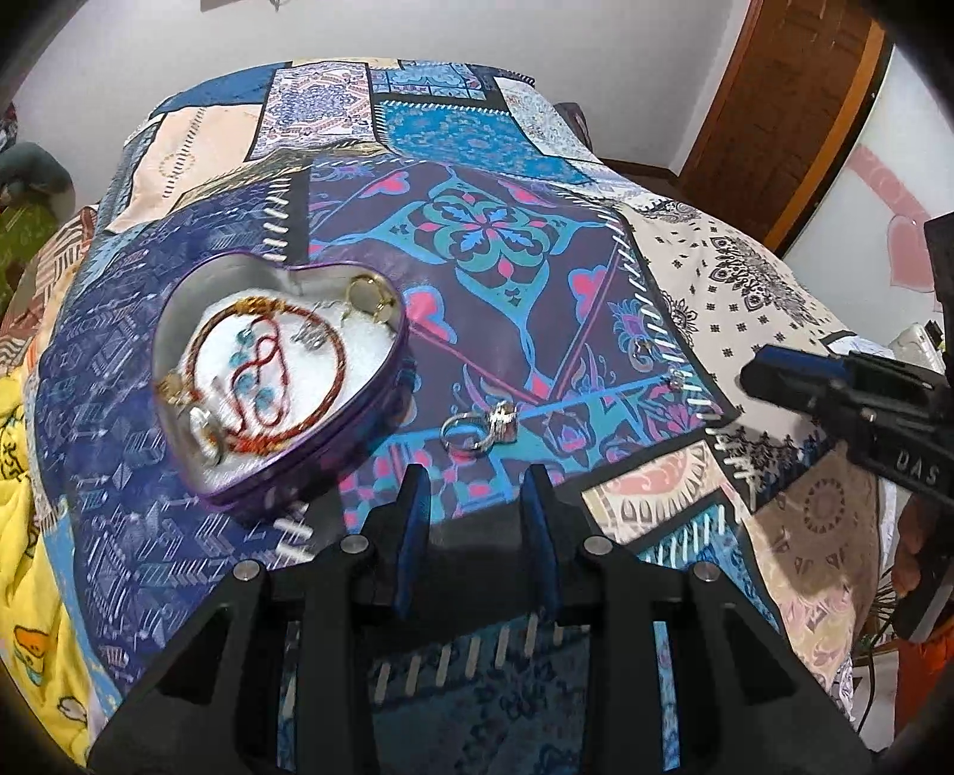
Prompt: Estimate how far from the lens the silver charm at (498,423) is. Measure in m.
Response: 0.144 meters

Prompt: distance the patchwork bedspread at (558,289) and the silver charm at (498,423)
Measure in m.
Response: 0.081 meters

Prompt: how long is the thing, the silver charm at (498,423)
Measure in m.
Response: 0.033 meters

